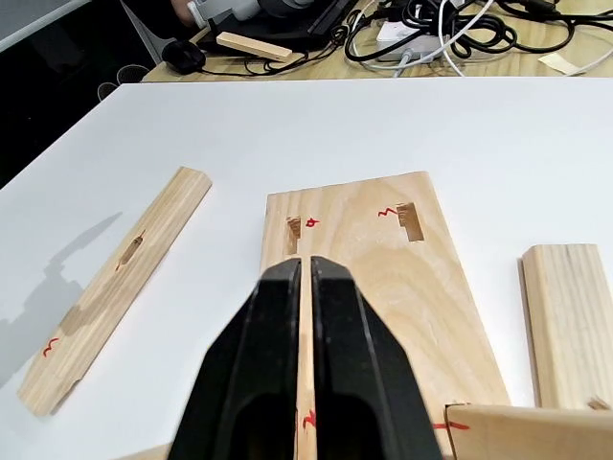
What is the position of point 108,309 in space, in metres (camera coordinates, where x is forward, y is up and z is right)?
(0.234, -0.050, -0.159)

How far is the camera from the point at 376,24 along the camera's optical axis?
1.381 feet

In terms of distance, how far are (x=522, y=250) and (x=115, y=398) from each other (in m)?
0.29

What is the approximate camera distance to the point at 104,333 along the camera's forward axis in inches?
8.91

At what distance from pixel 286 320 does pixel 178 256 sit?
0.718 feet

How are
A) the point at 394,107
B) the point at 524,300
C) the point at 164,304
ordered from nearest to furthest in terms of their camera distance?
the point at 524,300 → the point at 164,304 → the point at 394,107

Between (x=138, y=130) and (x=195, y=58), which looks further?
(x=195, y=58)

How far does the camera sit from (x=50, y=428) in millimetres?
195

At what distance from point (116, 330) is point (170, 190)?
0.13m

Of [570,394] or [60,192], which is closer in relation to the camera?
[570,394]

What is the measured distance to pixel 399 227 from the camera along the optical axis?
185mm

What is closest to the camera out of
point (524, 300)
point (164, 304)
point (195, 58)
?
point (524, 300)

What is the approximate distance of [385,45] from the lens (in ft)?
1.26

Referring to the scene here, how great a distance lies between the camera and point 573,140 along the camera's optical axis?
0.23 m

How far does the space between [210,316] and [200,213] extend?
0.11m

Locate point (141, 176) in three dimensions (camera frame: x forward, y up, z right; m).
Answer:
(0.335, 0.080, -0.189)

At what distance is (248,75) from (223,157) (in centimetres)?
18.2

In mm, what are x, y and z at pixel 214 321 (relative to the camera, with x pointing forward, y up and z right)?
(214, -55, -68)

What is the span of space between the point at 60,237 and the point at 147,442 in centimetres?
24.5

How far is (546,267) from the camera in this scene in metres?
0.17

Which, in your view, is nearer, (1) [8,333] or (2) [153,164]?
(1) [8,333]

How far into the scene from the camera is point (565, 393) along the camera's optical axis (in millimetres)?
137

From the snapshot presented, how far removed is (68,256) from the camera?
0.948 ft
